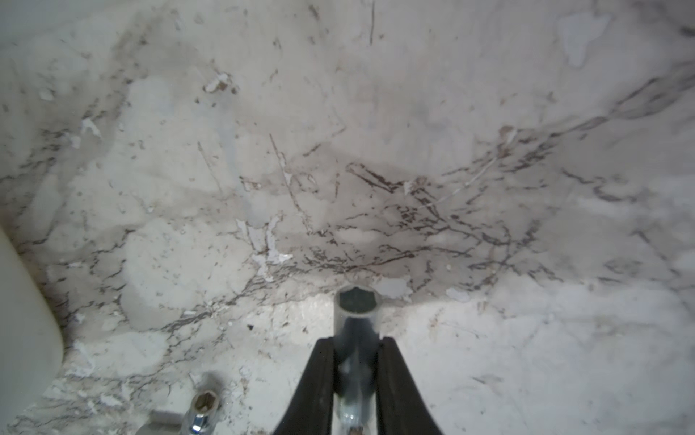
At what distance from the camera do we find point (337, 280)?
0.363ft

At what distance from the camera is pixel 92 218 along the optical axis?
11.2 centimetres

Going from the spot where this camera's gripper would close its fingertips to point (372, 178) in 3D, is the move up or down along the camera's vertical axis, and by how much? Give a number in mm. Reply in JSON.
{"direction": "up", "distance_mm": 64}

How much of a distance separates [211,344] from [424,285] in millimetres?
112

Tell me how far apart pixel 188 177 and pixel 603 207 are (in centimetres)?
16.7

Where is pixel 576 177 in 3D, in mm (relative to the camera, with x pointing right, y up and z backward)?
(86, 13, -91)

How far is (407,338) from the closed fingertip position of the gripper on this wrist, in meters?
0.035

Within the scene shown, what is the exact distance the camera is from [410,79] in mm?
87

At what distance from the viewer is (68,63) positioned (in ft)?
0.312

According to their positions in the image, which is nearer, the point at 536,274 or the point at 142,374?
the point at 536,274

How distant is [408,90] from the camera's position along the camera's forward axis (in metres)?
0.088

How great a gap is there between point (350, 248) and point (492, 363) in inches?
3.38

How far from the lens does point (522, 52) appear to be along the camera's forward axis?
0.270 feet

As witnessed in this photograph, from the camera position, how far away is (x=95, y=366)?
0.451ft

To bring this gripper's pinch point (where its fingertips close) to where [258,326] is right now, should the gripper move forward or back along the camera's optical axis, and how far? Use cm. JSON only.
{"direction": "forward", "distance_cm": 2.6}

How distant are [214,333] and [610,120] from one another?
0.612 ft

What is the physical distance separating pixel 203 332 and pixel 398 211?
0.114 metres

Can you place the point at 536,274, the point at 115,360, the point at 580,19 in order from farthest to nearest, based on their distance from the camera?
the point at 115,360 > the point at 536,274 > the point at 580,19

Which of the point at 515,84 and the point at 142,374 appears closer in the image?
the point at 515,84

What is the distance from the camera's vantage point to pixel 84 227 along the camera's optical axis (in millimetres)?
114

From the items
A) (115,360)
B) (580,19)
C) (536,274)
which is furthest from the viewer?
(115,360)

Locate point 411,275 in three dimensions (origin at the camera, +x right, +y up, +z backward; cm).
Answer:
(2.8, -2.4, -10.7)

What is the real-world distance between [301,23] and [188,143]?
0.062 meters

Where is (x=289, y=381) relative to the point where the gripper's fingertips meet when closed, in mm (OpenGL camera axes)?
(-32, -31, -33)

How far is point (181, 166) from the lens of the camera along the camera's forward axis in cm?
10.2

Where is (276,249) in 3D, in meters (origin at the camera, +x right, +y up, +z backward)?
(-0.032, -0.014, -0.109)
